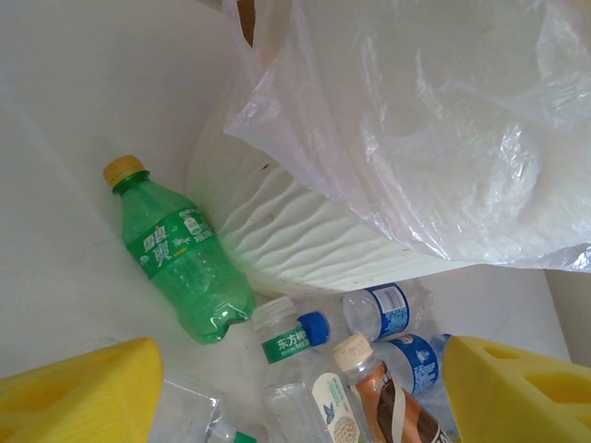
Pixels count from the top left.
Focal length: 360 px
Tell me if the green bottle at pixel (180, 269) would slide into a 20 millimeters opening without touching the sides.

no

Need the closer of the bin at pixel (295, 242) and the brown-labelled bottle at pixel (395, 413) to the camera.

The bin, it seems.

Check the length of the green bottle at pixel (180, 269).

I'd put the green bottle at pixel (180, 269) at 155 millimeters.

